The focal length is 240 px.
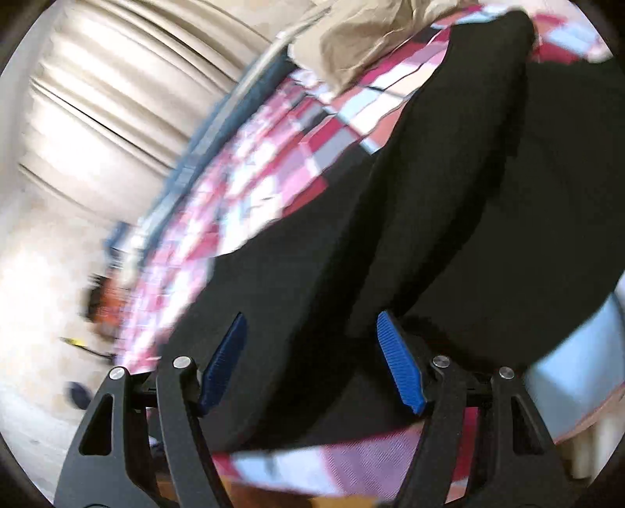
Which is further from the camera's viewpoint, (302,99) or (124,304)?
(124,304)

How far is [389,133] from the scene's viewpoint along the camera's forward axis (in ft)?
0.733

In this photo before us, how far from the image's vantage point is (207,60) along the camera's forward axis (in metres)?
1.012

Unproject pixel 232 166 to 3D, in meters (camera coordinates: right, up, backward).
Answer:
(-0.226, 0.245, -0.628)

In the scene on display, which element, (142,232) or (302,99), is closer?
(302,99)

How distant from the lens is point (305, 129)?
390 mm

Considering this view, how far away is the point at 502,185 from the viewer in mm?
118

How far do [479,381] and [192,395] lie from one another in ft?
0.334

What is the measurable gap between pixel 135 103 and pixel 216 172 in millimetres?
1175

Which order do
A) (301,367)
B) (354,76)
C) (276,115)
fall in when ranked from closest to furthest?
1. (301,367)
2. (354,76)
3. (276,115)

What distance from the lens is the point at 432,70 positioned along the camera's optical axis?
0.211 metres

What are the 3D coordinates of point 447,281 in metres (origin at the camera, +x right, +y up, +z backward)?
(0.081, -0.018, -0.127)

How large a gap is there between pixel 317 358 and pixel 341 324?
0.033 meters

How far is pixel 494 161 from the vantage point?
0.120m

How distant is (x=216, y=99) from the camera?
1.231 metres

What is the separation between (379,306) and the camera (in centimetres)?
14.5

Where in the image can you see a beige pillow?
[359,42]

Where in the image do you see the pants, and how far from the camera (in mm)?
(449, 234), 130 mm

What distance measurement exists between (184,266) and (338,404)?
20.59 inches
